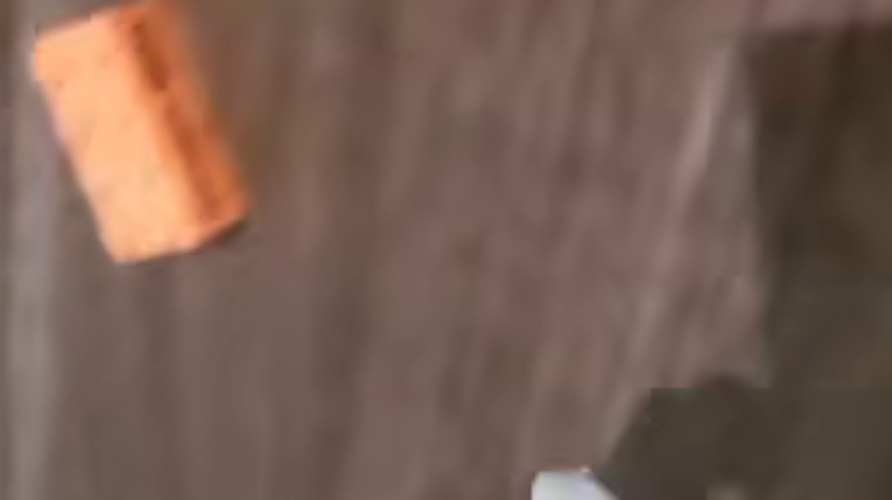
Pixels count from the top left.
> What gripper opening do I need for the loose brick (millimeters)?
Approx. 22mm
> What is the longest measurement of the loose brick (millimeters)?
Approx. 35mm
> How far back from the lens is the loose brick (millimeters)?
Approx. 167mm
